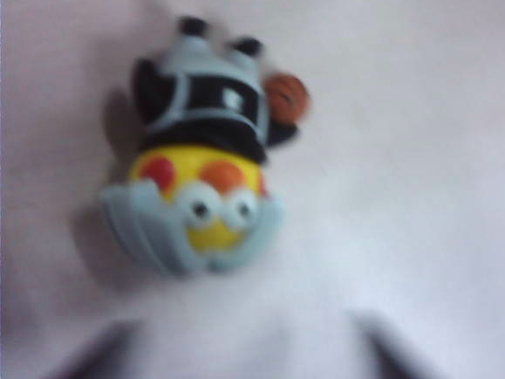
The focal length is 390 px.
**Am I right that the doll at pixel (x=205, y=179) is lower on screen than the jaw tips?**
no

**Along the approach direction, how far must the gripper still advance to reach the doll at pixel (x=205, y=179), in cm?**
0.9 centimetres

